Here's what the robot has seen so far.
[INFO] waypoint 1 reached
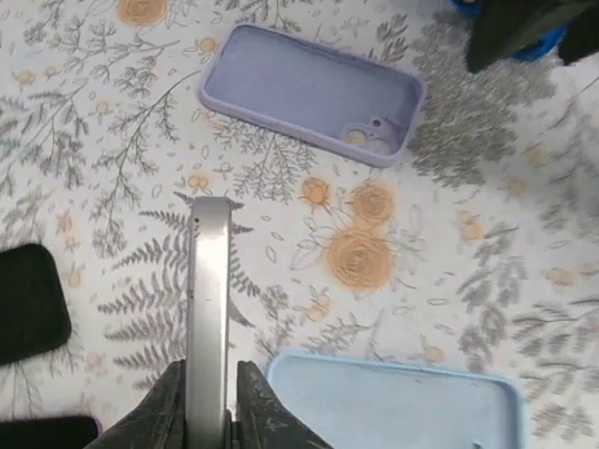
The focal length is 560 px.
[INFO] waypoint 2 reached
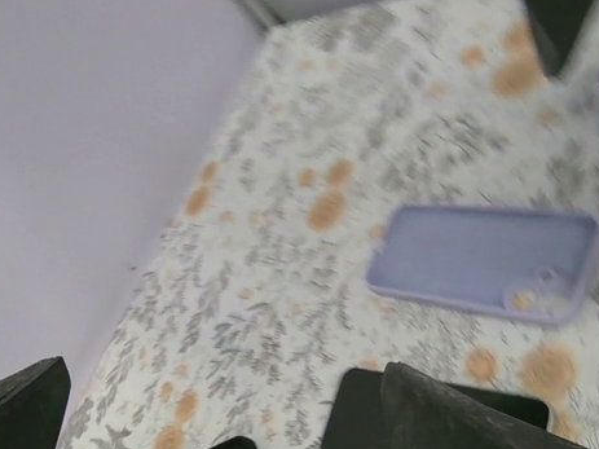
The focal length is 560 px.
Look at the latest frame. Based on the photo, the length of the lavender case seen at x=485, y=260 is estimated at 0.15 m.
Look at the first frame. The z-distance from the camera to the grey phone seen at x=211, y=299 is 0.11 m.
